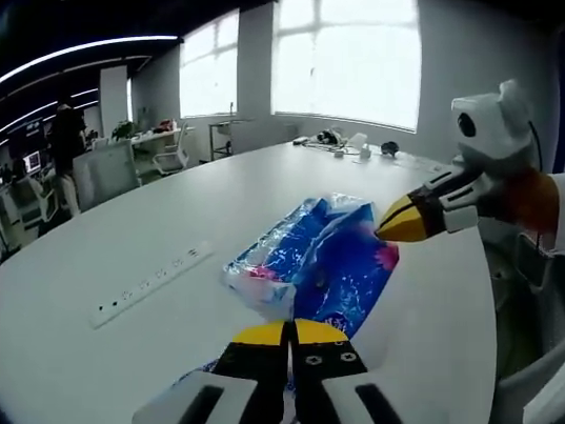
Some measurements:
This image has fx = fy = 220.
Which one is closer up, the spot at pixel (410, 383) or the spot at pixel (210, 74)?
The spot at pixel (410, 383)
how far away is the spot at pixel (141, 371) from the camera in this shot
Answer in metres.
0.192 m
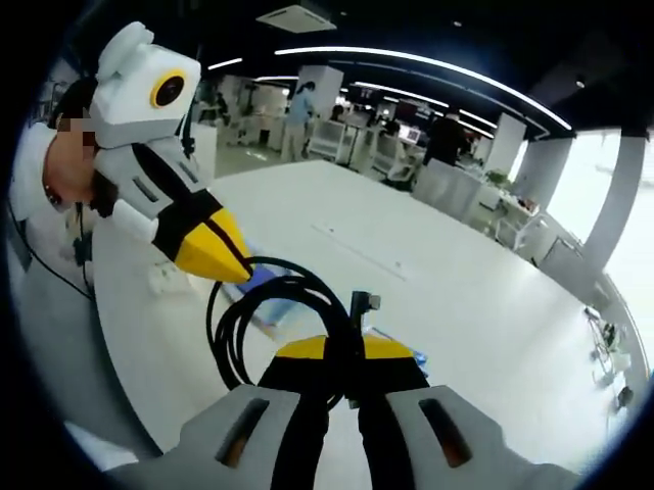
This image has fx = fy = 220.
Which one is closer up, the spot at pixel (250, 89) or the spot at pixel (436, 131)?
The spot at pixel (436, 131)
how far away is the spot at pixel (230, 87) from the camera in this shot
Answer in metres.
3.939 m
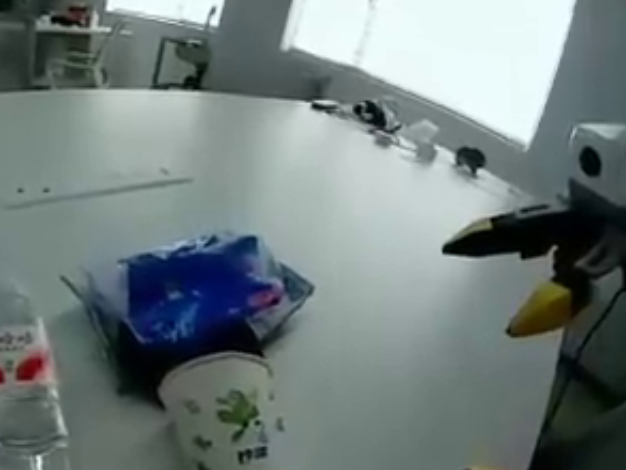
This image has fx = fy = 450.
Which one is closer up, the spot at pixel (315, 116) or the spot at pixel (161, 315)?
The spot at pixel (161, 315)
how far away is the spot at pixel (330, 238) from the camera in this shot
Answer in metres.
0.634 m
